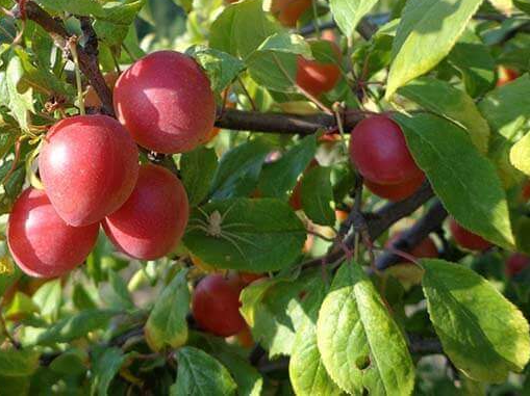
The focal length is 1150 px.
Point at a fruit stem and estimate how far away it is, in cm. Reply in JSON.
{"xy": [77, 75], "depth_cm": 34.6}
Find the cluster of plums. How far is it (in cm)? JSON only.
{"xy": [116, 172], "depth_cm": 32.9}
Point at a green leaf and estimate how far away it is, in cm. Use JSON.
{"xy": [459, 176], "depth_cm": 37.0}
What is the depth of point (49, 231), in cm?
34.6
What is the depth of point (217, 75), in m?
0.353
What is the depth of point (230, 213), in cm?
39.9
